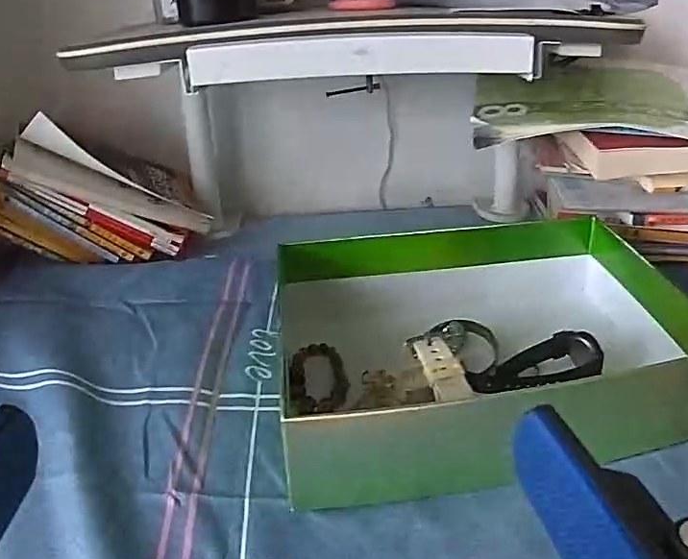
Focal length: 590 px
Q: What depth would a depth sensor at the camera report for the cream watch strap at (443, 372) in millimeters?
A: 336 mm
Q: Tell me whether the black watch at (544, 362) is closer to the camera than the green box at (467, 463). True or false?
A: false
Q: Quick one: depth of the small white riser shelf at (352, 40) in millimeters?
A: 374 mm
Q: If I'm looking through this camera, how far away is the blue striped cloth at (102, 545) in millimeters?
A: 286 mm
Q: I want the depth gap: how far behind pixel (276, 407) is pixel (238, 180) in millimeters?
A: 320 mm
